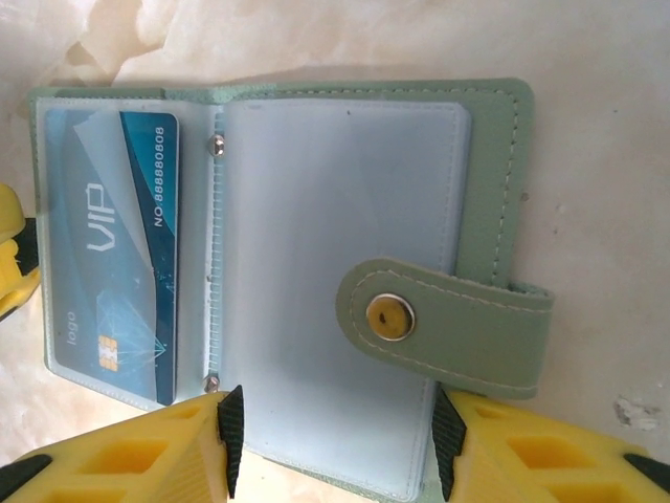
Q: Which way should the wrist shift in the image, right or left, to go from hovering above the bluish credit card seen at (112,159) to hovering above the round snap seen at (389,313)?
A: right
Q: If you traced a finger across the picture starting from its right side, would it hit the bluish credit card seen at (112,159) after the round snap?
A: yes
